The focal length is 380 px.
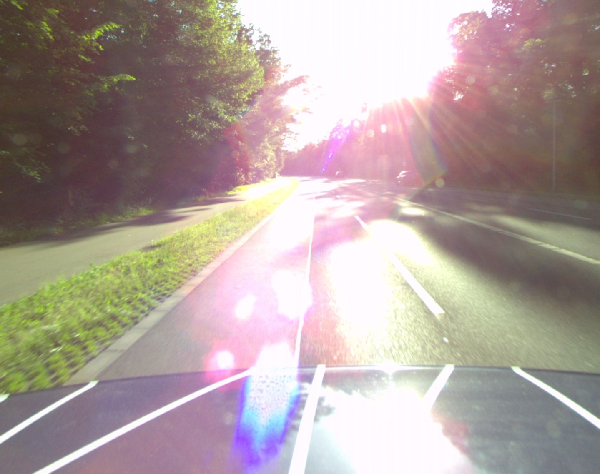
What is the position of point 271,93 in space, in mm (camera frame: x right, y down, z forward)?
(-3618, -18639, 47387)

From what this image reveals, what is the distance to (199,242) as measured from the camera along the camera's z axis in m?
9.33

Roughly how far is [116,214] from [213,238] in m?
6.49

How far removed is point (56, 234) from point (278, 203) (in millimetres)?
11312

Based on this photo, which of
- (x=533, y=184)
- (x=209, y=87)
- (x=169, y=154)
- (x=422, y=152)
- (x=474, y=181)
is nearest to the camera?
(x=209, y=87)

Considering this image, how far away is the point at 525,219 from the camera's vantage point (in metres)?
11.1

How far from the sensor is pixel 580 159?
22.4 meters

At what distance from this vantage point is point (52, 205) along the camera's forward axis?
1218 cm

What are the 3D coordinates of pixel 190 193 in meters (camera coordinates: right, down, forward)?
(-6.93, -2.91, 24.70)

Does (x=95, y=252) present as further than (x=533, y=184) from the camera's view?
No

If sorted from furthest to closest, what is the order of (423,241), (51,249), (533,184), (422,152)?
1. (422,152)
2. (533,184)
3. (51,249)
4. (423,241)

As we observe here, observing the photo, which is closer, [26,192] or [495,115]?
[26,192]

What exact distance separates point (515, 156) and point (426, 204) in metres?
20.0

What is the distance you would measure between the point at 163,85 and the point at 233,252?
462 inches

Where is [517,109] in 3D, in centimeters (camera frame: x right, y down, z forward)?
(1868, -1081, 3012)

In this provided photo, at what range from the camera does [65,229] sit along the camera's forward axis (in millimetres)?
11580

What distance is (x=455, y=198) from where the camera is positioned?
19464 millimetres

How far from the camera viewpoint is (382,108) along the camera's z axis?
246ft

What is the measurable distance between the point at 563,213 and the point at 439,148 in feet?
162

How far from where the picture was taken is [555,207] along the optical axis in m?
13.6

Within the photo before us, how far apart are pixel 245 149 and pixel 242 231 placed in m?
21.1

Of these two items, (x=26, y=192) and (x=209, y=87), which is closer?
(x=26, y=192)

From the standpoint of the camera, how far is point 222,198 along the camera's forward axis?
25.2 metres
